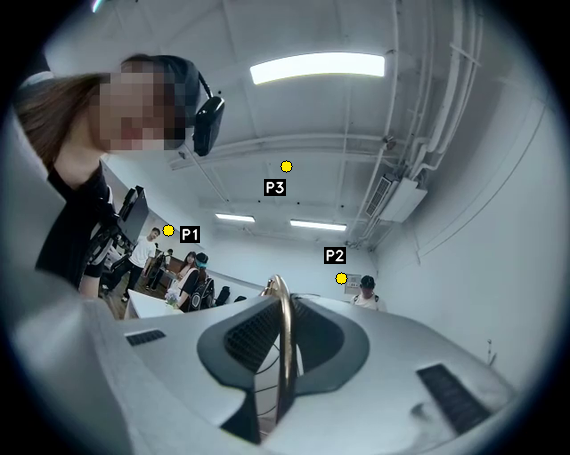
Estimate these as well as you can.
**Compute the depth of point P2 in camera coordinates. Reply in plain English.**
Looks like 10.7 feet.

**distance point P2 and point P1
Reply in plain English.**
Looks like 20.9 feet.

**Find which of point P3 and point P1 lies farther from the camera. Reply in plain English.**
The more distant is point P1.

